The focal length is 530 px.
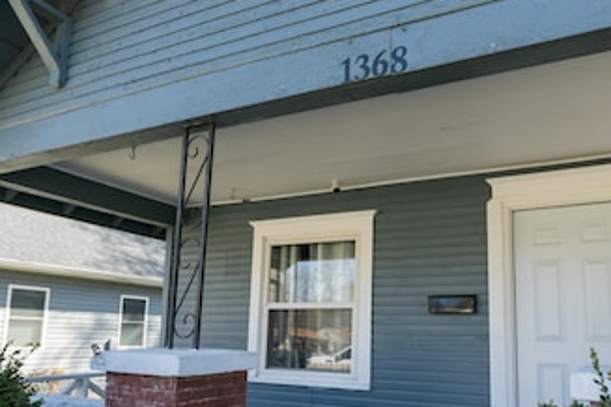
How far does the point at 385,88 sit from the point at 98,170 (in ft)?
10.7

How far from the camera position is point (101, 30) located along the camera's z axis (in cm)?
435

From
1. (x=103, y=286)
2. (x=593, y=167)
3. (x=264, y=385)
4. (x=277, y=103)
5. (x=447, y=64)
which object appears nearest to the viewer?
(x=447, y=64)

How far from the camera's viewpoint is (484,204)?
4288 mm

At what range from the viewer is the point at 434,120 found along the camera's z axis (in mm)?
3546

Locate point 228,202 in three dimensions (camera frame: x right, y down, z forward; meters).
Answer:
(-0.77, 0.02, 5.74)

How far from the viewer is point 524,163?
4113 millimetres

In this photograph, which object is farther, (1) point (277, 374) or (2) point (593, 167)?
(1) point (277, 374)

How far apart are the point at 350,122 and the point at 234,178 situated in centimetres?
165

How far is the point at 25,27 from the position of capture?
4308 millimetres

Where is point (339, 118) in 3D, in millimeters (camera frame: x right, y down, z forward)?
(241, -545, 3632)

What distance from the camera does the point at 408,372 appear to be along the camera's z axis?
428 cm

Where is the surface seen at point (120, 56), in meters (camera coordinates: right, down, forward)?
(-1.28, -1.00, 4.11)

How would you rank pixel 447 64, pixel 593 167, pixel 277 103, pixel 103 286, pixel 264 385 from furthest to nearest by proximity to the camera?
pixel 103 286 → pixel 264 385 → pixel 593 167 → pixel 277 103 → pixel 447 64

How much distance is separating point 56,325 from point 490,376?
10.5 meters

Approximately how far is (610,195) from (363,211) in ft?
6.70

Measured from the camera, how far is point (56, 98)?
4.40m

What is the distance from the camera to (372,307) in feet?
15.1

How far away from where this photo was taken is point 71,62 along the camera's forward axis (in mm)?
4409

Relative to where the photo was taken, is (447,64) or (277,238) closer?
(447,64)

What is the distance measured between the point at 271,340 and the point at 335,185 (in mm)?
1652

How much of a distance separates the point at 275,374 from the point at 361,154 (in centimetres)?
227

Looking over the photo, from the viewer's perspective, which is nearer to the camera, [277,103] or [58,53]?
[277,103]
